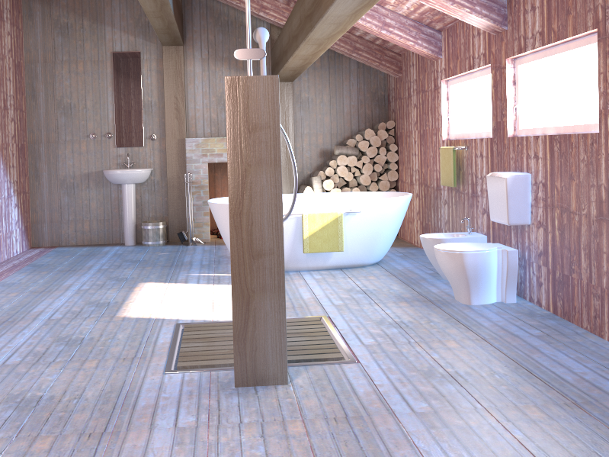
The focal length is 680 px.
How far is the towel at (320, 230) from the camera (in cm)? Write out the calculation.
Edge pixels: (322, 212), (322, 252)
Physical span ≈ 35.3 cm
Span in the image = 252 - 212 = 40 px
Distance = focal length * physical span / span in the image = 680 * 35.3 / 40 = 600.1 cm
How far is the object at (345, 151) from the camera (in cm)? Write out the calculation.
Edge pixels: (333, 149), (360, 152)
Physical span ≈ 32.7 cm
Span in the image = sqrt((360 - 333)^2 + (152 - 149)^2) = 27 px
Distance = focal length * physical span / span in the image = 680 * 32.7 / 27 = 823.6 cm
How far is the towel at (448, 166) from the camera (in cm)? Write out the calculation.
Edge pixels: (447, 146), (448, 186)
Physical span ≈ 36.5 cm
Span in the image = sqrt((448 - 447)^2 + (186 - 146)^2) = 40 px
Distance = focal length * physical span / span in the image = 680 * 36.5 / 40 = 620.5 cm
